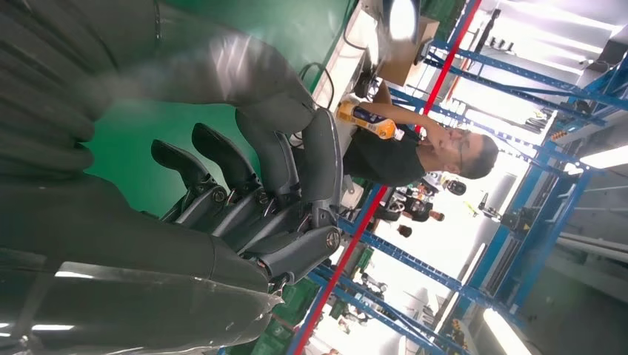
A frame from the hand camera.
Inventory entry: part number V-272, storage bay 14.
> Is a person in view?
Yes, there is one.
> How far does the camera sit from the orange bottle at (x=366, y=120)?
Approx. 0.97 meters
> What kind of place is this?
It looks like a workshop or lab with a green floor and blue metal shelving.
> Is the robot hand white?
No, it's black or dark grey.
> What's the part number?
V-272
